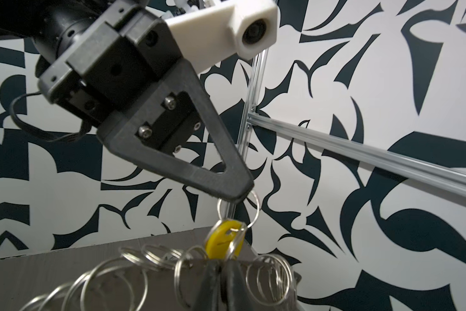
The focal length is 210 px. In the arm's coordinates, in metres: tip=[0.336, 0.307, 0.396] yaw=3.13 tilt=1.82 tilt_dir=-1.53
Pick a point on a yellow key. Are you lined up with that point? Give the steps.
Yellow key: pixel (225, 224)
Going straight down, the gripper lands at: (221, 270)
Offset right in the picture ≈ 0.001 m
Offset up in the picture ≈ 0.022 m
Picture right, in the arm's axes = (cos(yaw), sin(yaw)) = (cos(3.13), sin(3.13)) = (-1.000, 0.012)
Picture up, in the arm's axes = (-sin(yaw), cos(yaw)) = (-0.012, -1.000)
Move = offset right × picture right + offset up × picture up = 0.001 × (-1.000, 0.012) + 0.022 × (-0.012, -1.000) = (-0.001, -0.022) m
Goal = tip + move = (0.336, 0.307) + (-0.001, -0.022) = (0.335, 0.285) m
Length of the move = √((-0.001)² + (-0.022)²) = 0.022 m
Lined up (within 0.02 m)? 0.022 ≥ 0.02, so no
